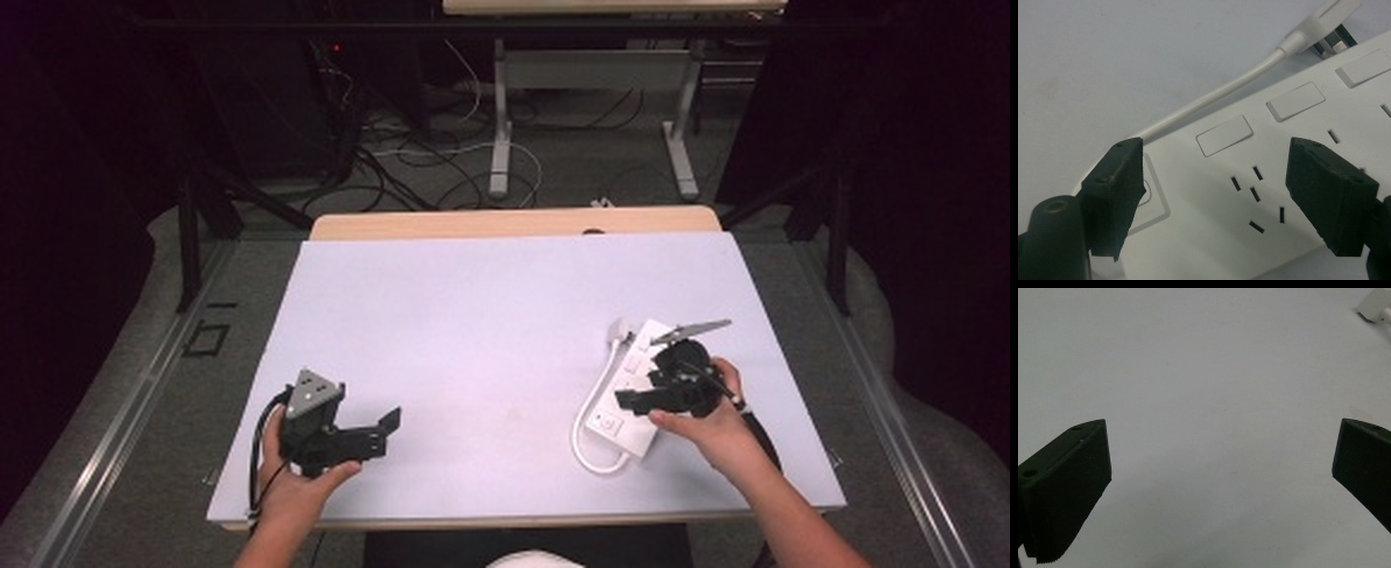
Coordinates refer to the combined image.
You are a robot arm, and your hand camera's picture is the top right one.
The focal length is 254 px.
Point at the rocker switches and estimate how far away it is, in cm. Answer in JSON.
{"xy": [1297, 102], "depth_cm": 14.0}
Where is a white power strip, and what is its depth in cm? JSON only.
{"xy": [1312, 126], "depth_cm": 13.6}
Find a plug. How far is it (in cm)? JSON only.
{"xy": [1323, 19], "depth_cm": 14.6}
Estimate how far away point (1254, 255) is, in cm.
12.1
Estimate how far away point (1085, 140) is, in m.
0.184
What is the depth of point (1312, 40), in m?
0.156
